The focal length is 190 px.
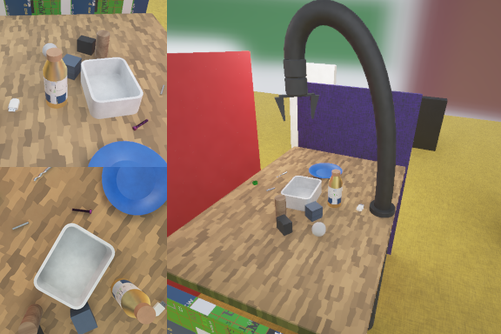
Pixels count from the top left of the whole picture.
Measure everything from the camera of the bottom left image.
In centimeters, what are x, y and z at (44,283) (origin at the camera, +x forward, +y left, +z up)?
(40.7, 8.4, -7.0)

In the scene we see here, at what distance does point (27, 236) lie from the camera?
408 mm

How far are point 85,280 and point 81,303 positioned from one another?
0.190 feet

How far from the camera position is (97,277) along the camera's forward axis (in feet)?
1.253

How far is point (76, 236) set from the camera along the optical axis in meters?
0.414

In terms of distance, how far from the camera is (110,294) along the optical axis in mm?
438

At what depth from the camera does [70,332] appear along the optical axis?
0.439 meters

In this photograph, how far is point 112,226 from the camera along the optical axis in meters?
0.422

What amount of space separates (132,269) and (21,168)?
0.320m

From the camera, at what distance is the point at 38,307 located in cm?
41.5

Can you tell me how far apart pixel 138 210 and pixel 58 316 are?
0.945ft

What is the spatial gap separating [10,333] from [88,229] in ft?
0.955

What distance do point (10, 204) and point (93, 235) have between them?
0.612 feet

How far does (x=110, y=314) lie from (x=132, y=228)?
0.198 metres

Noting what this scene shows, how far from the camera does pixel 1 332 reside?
16.72 inches

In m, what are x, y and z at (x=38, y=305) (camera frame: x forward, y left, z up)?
(0.420, 0.100, -0.121)

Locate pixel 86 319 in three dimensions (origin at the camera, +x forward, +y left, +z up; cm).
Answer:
(39.5, -0.6, -14.1)

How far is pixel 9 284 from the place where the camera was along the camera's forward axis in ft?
1.362
